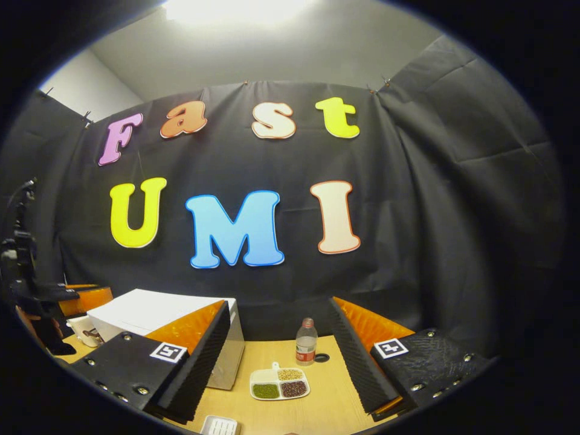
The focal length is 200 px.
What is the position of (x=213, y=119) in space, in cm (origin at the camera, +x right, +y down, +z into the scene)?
(-31.3, -47.4, 67.2)

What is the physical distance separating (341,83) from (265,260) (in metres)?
1.087

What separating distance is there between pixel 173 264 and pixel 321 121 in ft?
2.971

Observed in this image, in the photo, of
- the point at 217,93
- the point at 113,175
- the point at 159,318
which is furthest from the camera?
the point at 217,93

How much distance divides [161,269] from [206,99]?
86.7 cm

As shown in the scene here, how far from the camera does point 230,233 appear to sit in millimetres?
659

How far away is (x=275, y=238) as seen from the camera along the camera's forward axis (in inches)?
26.68

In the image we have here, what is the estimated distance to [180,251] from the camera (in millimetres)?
622

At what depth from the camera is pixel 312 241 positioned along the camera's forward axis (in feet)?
2.261

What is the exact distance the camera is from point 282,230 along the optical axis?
2.249ft

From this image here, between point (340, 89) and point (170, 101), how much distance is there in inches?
33.83

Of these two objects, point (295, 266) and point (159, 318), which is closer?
point (159, 318)

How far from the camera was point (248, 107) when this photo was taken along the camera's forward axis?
2.326ft

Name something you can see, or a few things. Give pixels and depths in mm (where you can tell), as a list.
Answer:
- microwave [152,311]: 369 mm
- clear plastic bottle [305,348]
- table [333,405]

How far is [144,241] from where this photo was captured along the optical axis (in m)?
0.576

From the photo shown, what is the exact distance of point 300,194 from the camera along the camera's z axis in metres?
0.704

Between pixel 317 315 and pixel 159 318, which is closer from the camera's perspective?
pixel 159 318

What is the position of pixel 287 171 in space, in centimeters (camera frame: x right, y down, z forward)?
(-0.8, -19.4, 70.7)
